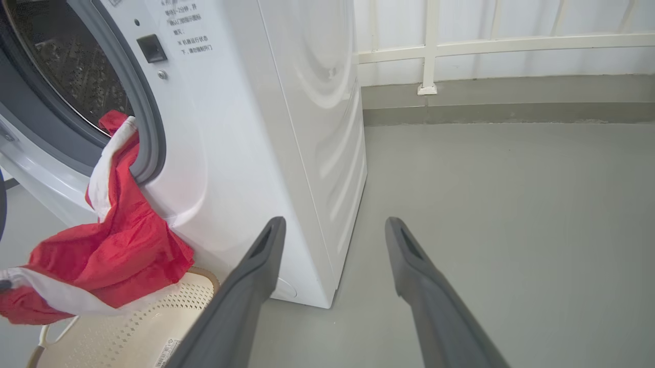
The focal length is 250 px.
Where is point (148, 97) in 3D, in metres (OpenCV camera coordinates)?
(-0.183, -0.087, 0.251)

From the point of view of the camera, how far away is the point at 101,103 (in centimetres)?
44.4

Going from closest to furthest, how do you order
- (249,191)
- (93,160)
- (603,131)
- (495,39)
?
(249,191), (93,160), (603,131), (495,39)

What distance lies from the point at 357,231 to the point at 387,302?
0.553 ft

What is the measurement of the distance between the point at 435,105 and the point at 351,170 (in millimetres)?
488

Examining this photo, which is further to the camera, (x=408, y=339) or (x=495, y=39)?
(x=495, y=39)

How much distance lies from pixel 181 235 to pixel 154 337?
0.255 meters

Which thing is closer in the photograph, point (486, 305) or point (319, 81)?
point (319, 81)

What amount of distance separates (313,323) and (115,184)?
0.376 meters

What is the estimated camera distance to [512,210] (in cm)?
52.8

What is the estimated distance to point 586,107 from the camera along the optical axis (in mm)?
691

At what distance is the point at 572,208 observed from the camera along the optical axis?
0.499 meters

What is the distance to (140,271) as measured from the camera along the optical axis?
0.341 metres

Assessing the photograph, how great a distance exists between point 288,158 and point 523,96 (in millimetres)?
872

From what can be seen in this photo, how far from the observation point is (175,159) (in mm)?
299

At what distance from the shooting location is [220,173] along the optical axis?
0.868ft

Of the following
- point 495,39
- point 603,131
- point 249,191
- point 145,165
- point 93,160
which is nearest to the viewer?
point 249,191

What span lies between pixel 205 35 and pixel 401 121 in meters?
0.789

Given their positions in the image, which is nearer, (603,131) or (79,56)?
(79,56)

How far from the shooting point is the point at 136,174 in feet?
1.095

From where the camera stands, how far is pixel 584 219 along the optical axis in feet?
1.561

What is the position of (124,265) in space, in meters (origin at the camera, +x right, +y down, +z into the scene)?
(-0.263, 0.108, 0.316)

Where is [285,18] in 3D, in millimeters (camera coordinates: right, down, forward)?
(-38, -153, 229)
